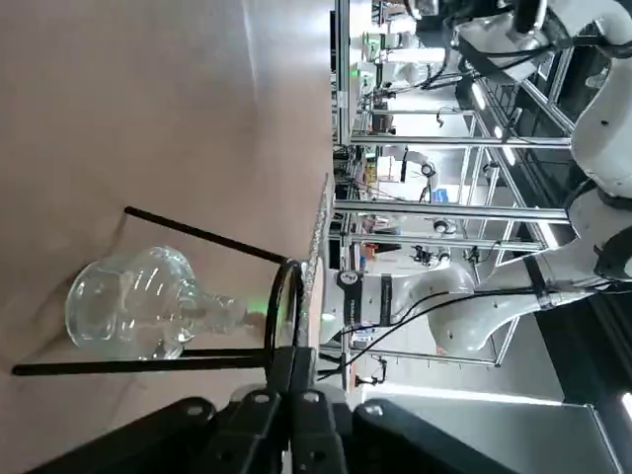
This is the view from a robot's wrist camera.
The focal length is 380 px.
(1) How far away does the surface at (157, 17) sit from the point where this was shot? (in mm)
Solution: 289 millimeters
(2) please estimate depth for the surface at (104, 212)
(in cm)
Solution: 24.5 centimeters
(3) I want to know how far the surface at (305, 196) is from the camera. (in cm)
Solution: 91.7 centimeters
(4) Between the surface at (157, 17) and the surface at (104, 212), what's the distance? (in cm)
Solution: 16.0 centimeters
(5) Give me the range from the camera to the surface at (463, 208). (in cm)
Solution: 158.2 centimeters
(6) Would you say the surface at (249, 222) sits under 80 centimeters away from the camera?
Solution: yep
